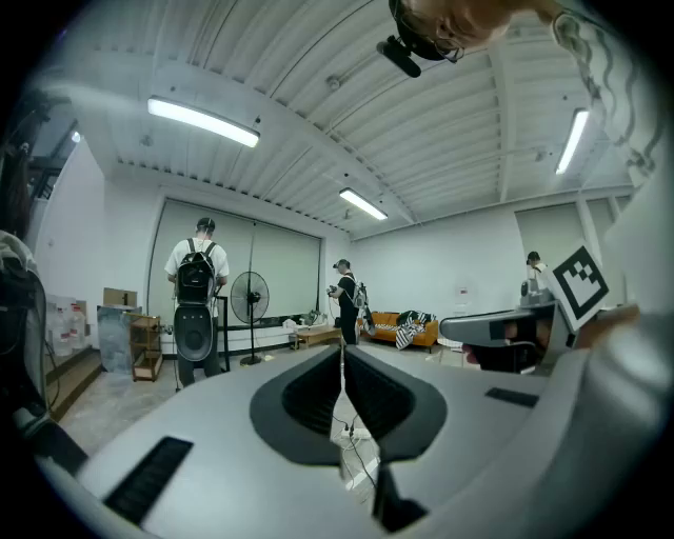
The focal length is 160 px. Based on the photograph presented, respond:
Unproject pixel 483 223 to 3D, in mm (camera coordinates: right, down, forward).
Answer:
(2884, -908, 2467)

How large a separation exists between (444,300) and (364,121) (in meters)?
3.291

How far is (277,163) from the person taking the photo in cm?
193.0

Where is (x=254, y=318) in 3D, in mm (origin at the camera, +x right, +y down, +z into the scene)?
(-1277, 745, 2175)

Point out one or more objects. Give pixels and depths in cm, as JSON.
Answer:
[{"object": "standing fan", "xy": [249, 301], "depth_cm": 217.9}]

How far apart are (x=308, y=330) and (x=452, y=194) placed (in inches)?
143.78

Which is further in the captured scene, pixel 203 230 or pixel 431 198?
pixel 431 198

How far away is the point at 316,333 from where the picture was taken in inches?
99.87

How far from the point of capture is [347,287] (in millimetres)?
2384

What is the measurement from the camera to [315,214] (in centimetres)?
347.2

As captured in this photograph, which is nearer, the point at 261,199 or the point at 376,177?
the point at 376,177

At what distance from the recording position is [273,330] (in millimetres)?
2890

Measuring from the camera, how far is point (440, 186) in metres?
2.295

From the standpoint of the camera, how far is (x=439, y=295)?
2962 millimetres

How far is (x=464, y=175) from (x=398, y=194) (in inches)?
46.04

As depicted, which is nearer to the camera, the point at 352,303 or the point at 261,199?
the point at 352,303

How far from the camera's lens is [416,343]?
2564 millimetres

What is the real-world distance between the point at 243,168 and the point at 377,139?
1.908 metres
